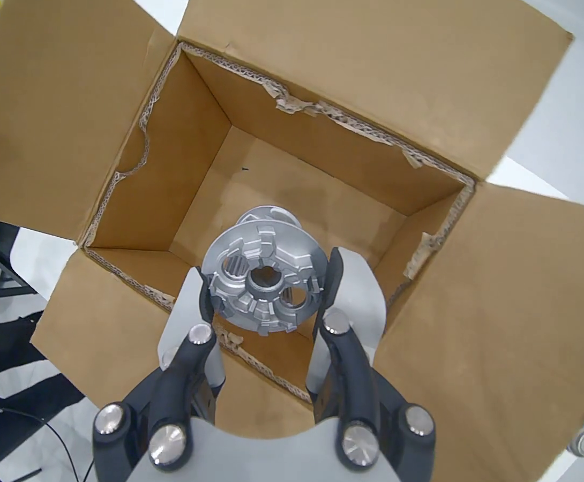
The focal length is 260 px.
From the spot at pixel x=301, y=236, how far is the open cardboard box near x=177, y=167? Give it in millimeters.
288 millimeters.

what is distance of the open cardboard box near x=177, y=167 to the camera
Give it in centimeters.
33.7 centimeters.

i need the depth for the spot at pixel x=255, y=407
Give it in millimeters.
223 millimeters.

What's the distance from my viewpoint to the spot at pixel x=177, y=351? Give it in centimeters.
8.1 centimeters.

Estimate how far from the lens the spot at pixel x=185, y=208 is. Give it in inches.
15.5 inches.

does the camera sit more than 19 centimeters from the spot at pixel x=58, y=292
Yes.

